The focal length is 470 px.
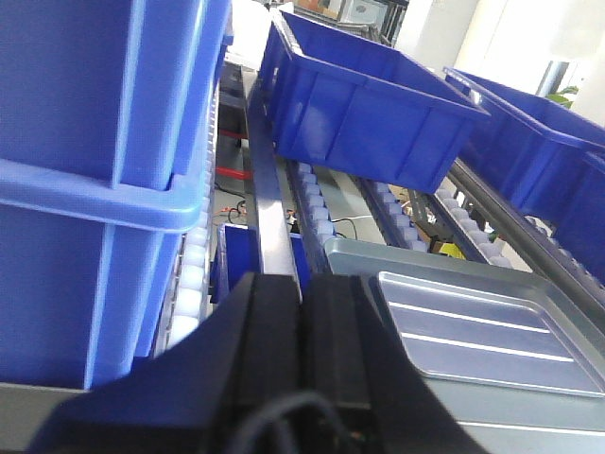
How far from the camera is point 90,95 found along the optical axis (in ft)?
0.646

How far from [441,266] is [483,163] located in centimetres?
44.1

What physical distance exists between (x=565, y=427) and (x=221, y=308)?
1.515 ft

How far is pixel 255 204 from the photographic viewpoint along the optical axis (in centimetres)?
58.2

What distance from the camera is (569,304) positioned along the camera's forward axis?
0.600 meters

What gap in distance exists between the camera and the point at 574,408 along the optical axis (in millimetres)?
435

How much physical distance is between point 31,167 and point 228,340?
0.557 feet

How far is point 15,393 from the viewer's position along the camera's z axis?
0.274 m

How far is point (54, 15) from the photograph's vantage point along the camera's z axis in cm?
18.0

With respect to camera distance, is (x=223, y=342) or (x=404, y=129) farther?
(x=404, y=129)

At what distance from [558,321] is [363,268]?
24.9cm

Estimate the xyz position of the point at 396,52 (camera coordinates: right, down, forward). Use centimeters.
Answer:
(24.0, -34.9, 106.6)

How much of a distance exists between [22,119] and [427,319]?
1.350ft

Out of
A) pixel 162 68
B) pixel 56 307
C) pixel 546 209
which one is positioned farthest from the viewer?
pixel 546 209

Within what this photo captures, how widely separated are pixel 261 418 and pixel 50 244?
19.9 cm

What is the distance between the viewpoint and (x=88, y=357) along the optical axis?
0.904ft

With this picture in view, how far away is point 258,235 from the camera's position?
1.699ft

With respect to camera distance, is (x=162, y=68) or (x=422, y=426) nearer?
(x=422, y=426)

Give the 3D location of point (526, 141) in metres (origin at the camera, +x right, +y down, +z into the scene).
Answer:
(0.419, -0.114, 0.837)

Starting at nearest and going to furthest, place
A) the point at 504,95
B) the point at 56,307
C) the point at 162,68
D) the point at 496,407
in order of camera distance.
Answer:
the point at 162,68
the point at 56,307
the point at 496,407
the point at 504,95

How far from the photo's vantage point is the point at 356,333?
90mm

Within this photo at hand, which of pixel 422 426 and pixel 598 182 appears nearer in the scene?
pixel 422 426

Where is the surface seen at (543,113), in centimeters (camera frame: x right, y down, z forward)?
(58.0, -21.3, 107.9)
